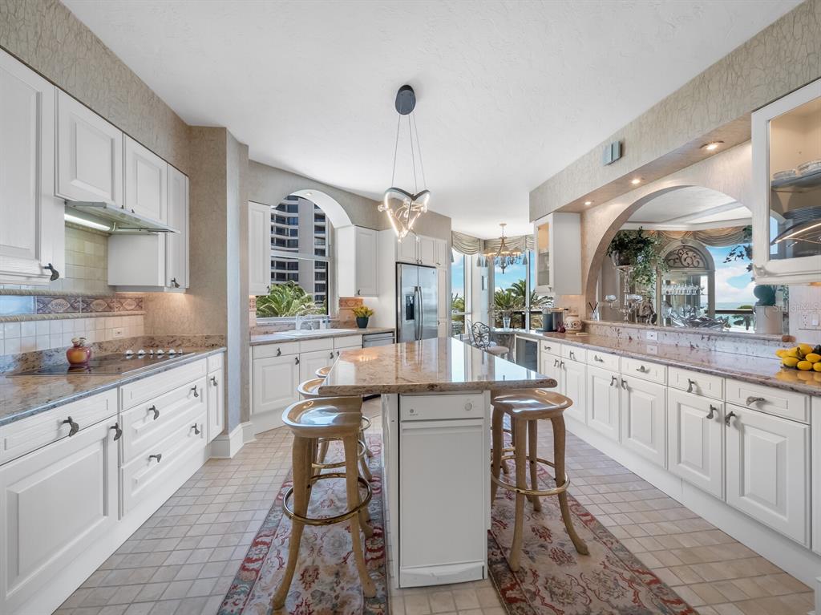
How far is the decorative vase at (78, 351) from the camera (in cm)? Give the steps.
Endpoints: (78, 337), (78, 366)
Actual size ≈ 18.4 cm
Size in pixels = 366 - 337 = 29 px
Focal length ≈ 330 px
Distance = focal length · actual size / size in pixels = 330 · 18.4 / 29 = 209.4 cm
